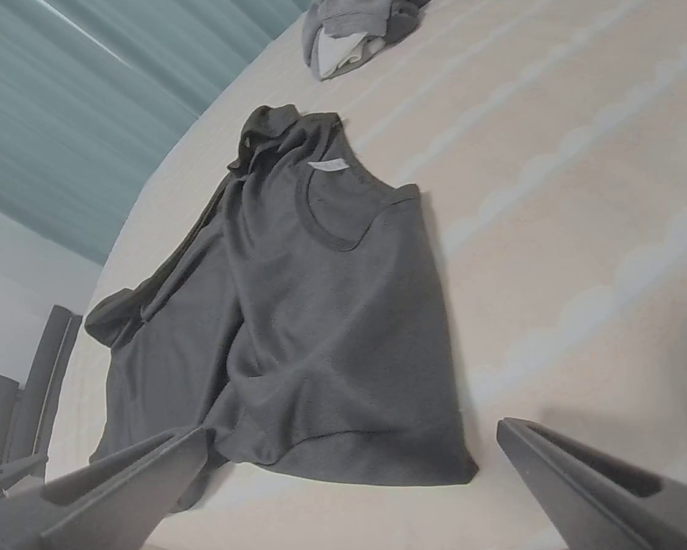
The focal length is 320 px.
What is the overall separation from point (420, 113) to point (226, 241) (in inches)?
8.54

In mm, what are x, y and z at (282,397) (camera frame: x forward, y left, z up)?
(155, 31, -62)

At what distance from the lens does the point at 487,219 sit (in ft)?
0.52

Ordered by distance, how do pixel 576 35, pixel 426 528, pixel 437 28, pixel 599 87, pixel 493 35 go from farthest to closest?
pixel 437 28 → pixel 493 35 → pixel 576 35 → pixel 599 87 → pixel 426 528

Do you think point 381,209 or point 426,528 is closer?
point 426,528

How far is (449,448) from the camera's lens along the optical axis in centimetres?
11.7

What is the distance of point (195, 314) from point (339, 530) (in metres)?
0.26

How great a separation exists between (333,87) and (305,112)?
1.93 inches

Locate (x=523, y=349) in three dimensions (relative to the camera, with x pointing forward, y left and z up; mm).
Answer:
(122, -76, -31)

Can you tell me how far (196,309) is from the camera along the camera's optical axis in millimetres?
329

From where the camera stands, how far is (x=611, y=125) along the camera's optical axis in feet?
0.42

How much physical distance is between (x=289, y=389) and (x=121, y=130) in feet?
6.70

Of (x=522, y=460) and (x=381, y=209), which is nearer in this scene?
(x=522, y=460)

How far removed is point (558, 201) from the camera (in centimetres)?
13.6

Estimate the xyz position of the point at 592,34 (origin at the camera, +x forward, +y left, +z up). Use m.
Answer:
(0.155, -0.178, 0.170)

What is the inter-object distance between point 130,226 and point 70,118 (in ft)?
3.54

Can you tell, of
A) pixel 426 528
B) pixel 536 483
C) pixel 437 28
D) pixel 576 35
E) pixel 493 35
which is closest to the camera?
pixel 536 483

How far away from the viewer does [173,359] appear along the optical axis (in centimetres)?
31.5

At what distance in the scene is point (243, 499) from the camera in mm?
183

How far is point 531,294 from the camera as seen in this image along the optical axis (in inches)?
5.06

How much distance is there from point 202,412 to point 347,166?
24.0 centimetres

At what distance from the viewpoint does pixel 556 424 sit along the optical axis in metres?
0.10

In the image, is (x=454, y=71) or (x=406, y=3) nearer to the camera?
(x=454, y=71)
